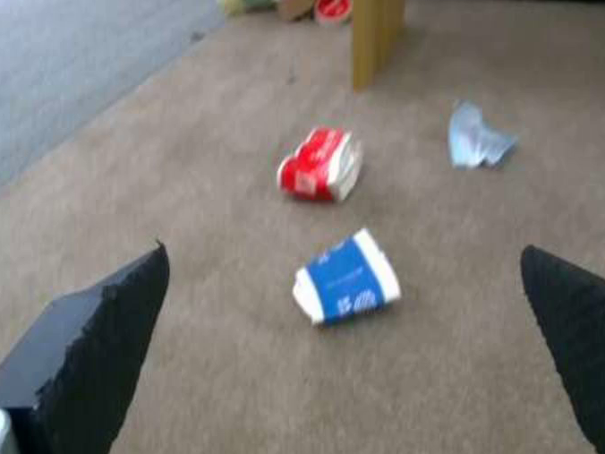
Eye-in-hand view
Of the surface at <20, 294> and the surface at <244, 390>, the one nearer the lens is the surface at <244, 390>.
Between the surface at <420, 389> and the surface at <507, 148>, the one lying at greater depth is the surface at <507, 148>.
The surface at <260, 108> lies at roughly 1010 millimeters from the camera.
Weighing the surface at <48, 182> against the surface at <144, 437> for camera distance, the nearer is the surface at <144, 437>.
